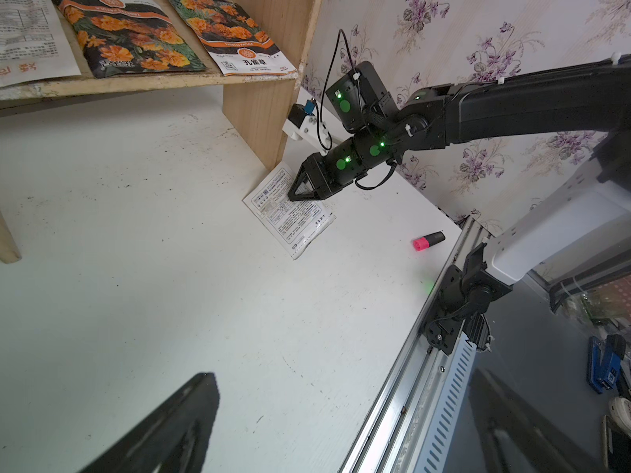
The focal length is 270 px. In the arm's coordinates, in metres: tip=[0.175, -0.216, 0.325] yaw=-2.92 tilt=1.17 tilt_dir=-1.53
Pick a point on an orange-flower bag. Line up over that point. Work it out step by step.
Orange-flower bag: pixel (130, 40)
Spot straight below the gripper: (244, 434)
Offset right in the image ≈ -0.213 m
Offset up in the image ≈ 0.308 m
Image right, in the arm's axes = (cos(yaw), sin(yaw)) = (cos(-2.92), sin(-2.92)) = (-0.976, -0.220)
Image up, in the arm's axes = (-sin(yaw), cos(yaw)) = (0.220, -0.976)
Move = offset right × image right + offset up × image up = -0.213 × (-0.976, -0.220) + 0.308 × (0.220, -0.976) = (0.276, -0.254) m
Goal = tip + move = (0.175, -0.216) + (0.276, -0.254) = (0.451, -0.470) m
Length of the move = √(0.276² + (-0.254)²) = 0.375 m
Lined up before moving (within 0.02 m)? 0.375 ≥ 0.02, so no
